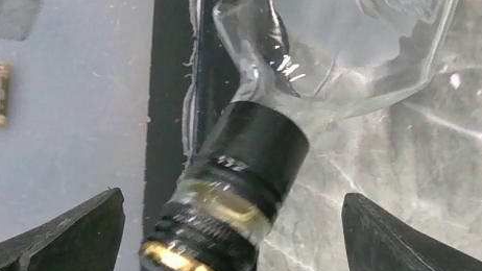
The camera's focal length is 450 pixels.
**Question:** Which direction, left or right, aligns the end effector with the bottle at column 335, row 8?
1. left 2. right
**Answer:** 2

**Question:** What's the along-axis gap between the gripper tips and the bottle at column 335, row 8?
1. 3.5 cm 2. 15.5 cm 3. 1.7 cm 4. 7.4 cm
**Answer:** 1

